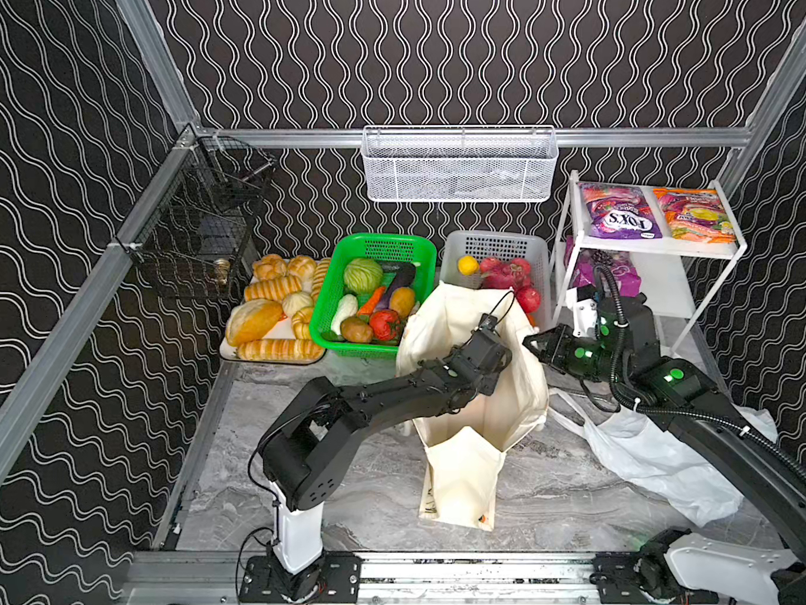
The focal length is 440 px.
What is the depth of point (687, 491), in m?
0.791
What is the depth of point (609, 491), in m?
0.860
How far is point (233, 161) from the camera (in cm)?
100.8
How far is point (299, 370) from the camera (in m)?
1.027
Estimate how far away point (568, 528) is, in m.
0.818
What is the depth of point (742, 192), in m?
1.002
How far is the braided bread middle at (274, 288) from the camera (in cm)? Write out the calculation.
Real span: about 14.1 cm
Edges: (245, 292), (302, 283)
Span in pixels = sqrt((302 - 245)^2 + (292 - 283)^2) = 58 px
Distance from the camera = focal length * real span / span in pixels = 440 * 14.1 / 58 = 107.0 cm
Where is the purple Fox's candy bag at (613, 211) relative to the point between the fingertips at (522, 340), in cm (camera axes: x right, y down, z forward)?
17.5, -23.3, 4.8
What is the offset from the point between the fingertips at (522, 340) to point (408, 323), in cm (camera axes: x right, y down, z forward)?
-19.8, -2.9, 0.7
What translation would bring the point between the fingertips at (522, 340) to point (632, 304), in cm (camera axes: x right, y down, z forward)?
11.2, -5.6, -18.0
